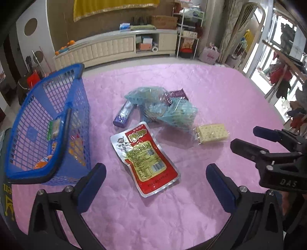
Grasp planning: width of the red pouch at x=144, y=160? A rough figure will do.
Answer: 7 cm
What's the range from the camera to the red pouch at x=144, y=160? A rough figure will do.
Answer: 20 cm
